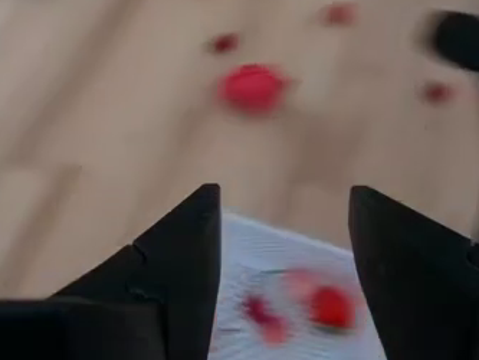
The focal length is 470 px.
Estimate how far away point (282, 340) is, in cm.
41.9
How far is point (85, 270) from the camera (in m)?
0.423
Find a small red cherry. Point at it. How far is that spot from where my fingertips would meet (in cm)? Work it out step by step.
Where the fingertips would meet: pixel (286, 211), depth ≈ 11.0 cm
Small red cherry: pixel (251, 84), depth ≈ 47.2 cm
Ahead = object depth - fingertip depth = 47.2 - 11.0 = 36.2 cm
Right of the fingertips ≈ -0.3 cm
Down from the fingertips ≈ -6.5 cm
Distance = √(ahead² + right² + down²) = √(36.2² + (-0.3)² + (-6.5)²) = 36.8 cm
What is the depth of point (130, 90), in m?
0.497
